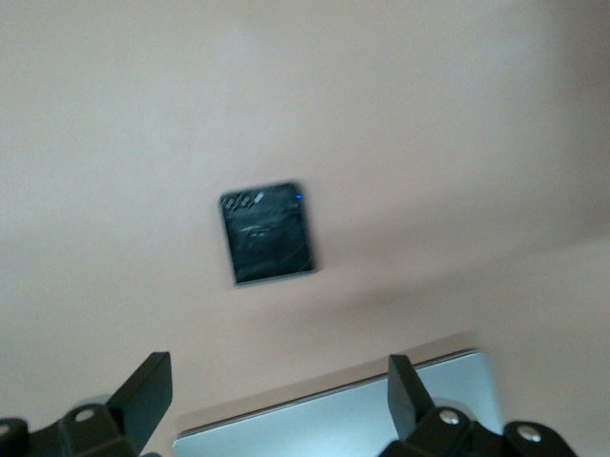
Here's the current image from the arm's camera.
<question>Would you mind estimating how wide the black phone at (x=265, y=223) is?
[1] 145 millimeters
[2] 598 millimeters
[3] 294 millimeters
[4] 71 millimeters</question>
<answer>4</answer>
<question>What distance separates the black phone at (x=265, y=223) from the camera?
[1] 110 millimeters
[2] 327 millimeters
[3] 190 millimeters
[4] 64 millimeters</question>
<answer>2</answer>
